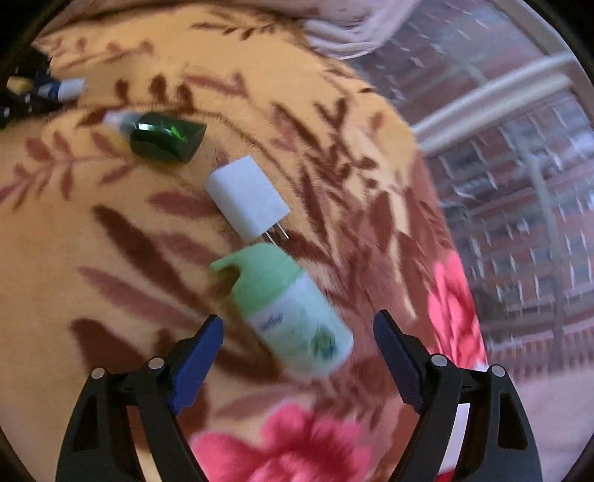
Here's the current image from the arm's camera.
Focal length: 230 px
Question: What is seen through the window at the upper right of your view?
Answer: A brick building

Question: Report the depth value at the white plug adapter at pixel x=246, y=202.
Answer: About 13.8 cm from the camera.

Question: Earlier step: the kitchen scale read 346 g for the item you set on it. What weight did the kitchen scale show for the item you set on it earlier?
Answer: The kitchen scale showed 346 g.

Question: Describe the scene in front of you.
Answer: A few small items, including a white plug adapter, a dark green bottle and a pale green bottle, lie on a yellow fabric patterned with brown leaves and pink flowers. Two dark gripper fingers reach in from the bottom of the view. A window at the upper right looks out on a brick building.

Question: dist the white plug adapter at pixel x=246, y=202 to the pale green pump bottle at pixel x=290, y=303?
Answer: It comes to 6.9 cm.

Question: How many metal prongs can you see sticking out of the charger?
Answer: Two prongs

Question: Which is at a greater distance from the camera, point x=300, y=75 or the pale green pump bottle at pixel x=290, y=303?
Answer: Point x=300, y=75 sits farther back.

